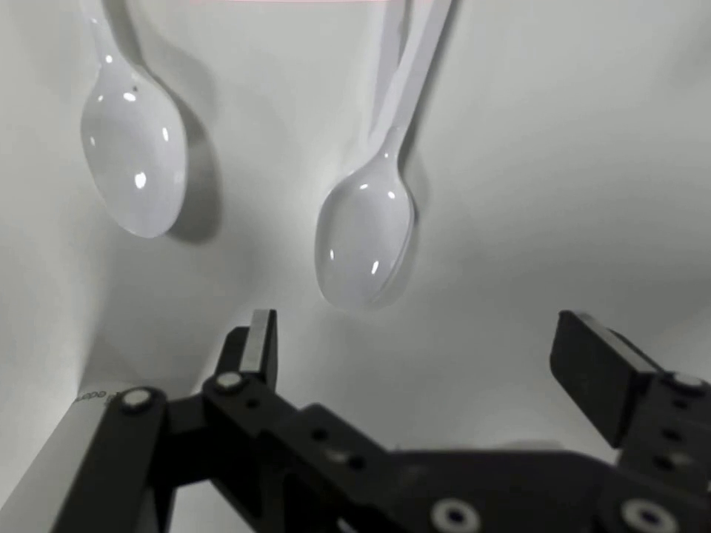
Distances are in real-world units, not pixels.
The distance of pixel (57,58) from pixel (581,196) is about 188 millimeters.
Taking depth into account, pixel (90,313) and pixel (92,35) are 126 millimeters apart.
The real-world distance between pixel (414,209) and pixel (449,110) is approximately 39 millimeters.
